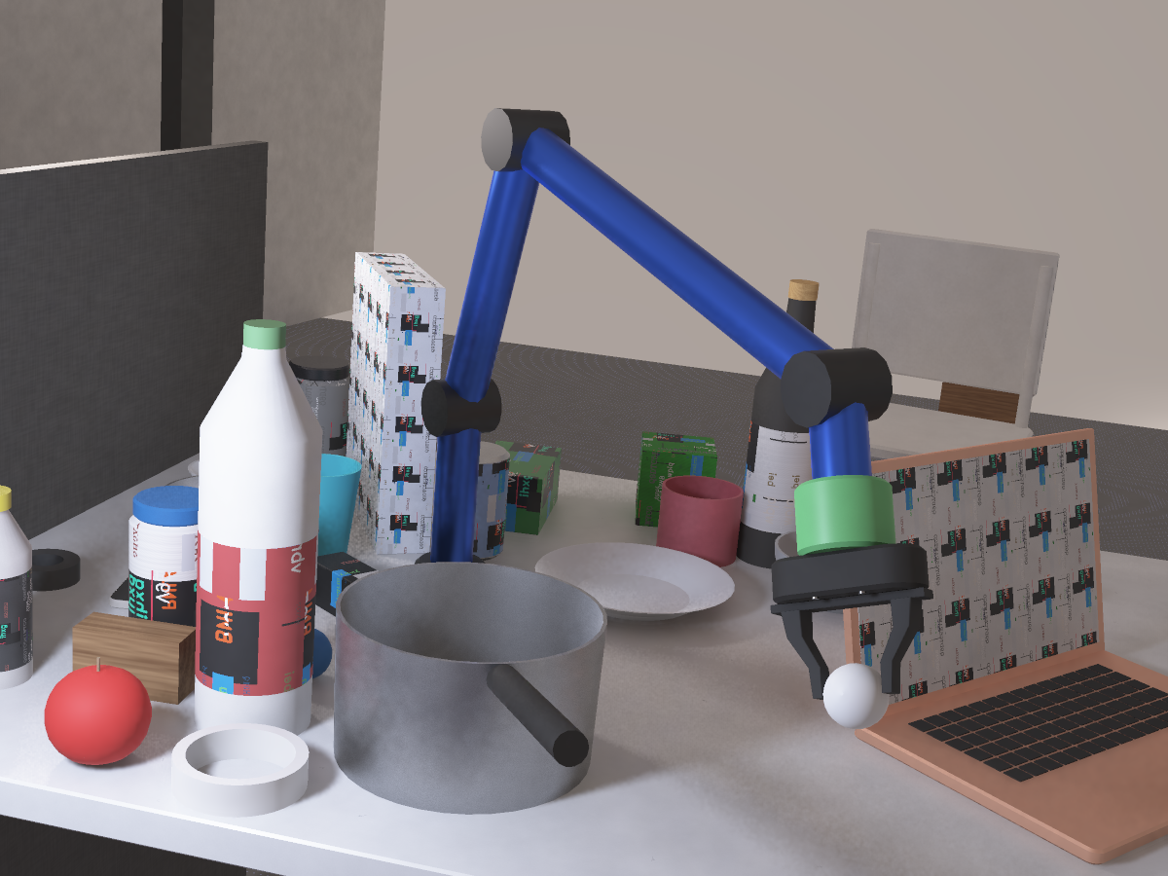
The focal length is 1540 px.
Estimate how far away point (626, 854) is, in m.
1.039
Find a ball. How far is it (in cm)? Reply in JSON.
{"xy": [855, 696], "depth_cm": 98.8}
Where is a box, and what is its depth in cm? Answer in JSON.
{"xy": [393, 398], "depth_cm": 152.5}
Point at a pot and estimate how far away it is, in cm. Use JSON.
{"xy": [457, 708], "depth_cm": 104.9}
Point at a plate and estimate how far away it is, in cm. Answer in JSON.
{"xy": [639, 578], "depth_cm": 155.1}
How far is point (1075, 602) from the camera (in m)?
1.418
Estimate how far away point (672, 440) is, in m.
1.756
